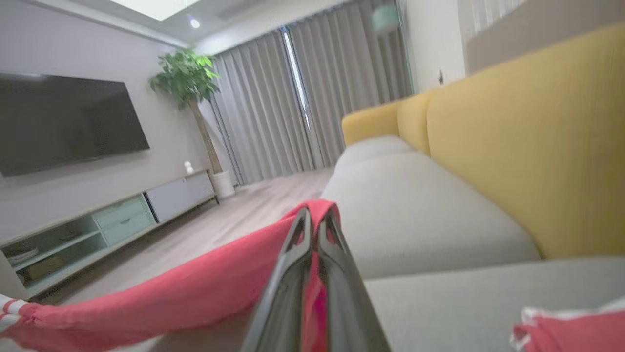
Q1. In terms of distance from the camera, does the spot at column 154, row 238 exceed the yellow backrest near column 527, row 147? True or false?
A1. True.

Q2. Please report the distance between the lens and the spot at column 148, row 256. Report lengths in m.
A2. Roughly 1.903 m.

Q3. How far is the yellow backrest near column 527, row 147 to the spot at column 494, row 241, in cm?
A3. Roughly 20.9 cm.

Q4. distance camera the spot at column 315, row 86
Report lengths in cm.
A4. Roughly 344.8 cm.

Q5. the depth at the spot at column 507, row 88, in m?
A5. Roughly 0.549 m.

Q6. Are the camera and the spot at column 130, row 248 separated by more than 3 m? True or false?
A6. False.

